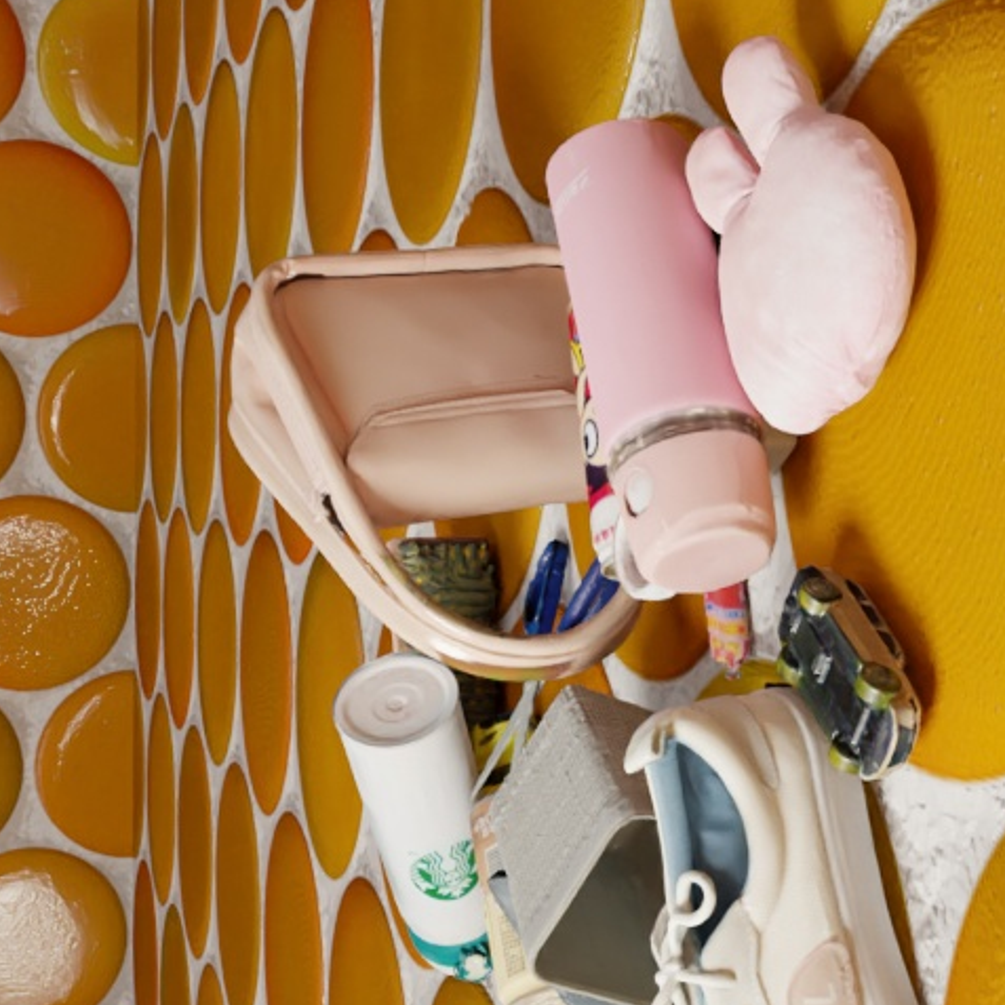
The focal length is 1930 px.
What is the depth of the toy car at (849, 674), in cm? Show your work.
Edges: (793, 578), (905, 761)
True size across the line of sight: about 8.0 cm
Size in the image = sqrt((905 - 793)^2 + (761 - 578)^2) = 215 px
Depth = focal length * true size / size in the image = 1930 * 8.0 / 215 = 71.8 cm
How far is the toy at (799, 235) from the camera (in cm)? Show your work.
Edges: (759, 35), (850, 408)
True size across the line of sight: about 14.7 cm
Size in the image = sqrt((850 - 759)^2 + (408 - 35)^2) = 384 px
Depth = focal length * true size / size in the image = 1930 * 14.7 / 384 = 73.9 cm
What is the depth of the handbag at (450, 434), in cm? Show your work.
Edges: (458, 247), (458, 671)
True size across the line of sight: about 20.5 cm
Size in the image = 671 - 247 = 424 px
Depth = focal length * true size / size in the image = 1930 * 20.5 / 424 = 93.3 cm
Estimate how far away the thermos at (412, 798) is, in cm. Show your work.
Edges: (387, 654), (461, 979)
True size across the line of sight: about 18.7 cm
Size in the image = sqrt((461 - 387)^2 + (979 - 654)^2) = 333 px
Depth = focal length * true size / size in the image = 1930 * 18.7 / 333 = 108.4 cm
